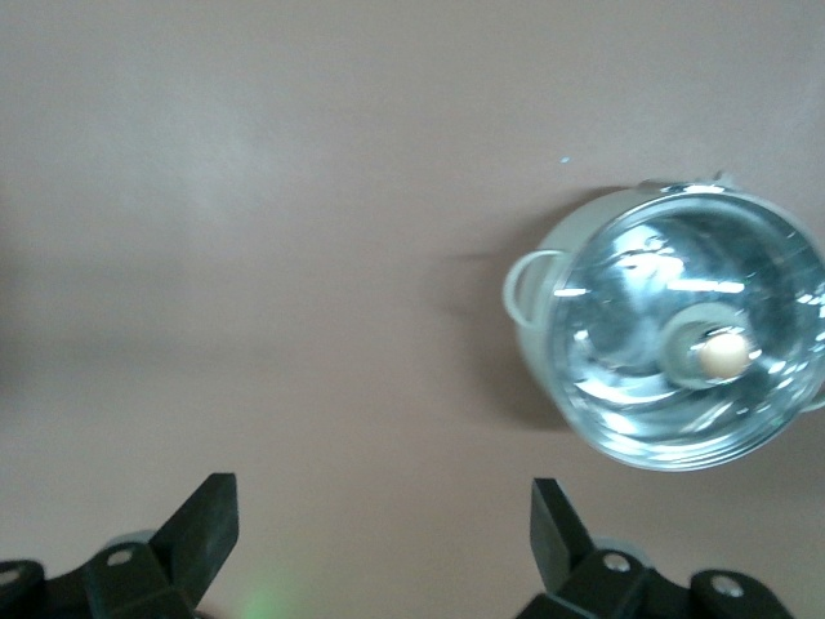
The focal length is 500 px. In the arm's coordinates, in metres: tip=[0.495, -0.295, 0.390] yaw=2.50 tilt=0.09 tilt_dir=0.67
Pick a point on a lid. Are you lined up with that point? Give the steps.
Lid: at (686, 342)
Where the gripper would land: (415, 309)
Gap right in the image ≈ 0.205 m
Gap up in the image ≈ 0.002 m
Image right, in the arm's axes = (cos(yaw), sin(yaw)) = (cos(2.50), sin(2.50)) = (-0.801, 0.598)
Image up, in the arm's axes = (-sin(yaw), cos(yaw)) = (-0.598, -0.801)
Move = gap right * image right + gap up * image up = 0.205 * (-0.801, 0.598) + 0.002 * (-0.598, -0.801) = (-0.165, 0.121) m
Goal = tip + move = (0.495, -0.295) + (-0.165, 0.121) = (0.330, -0.174) m
Length of the move = sqrt((-0.165)^2 + 0.121^2) = 0.205 m
Lined up (within 0.02 m)? 0.205 >= 0.02, so no
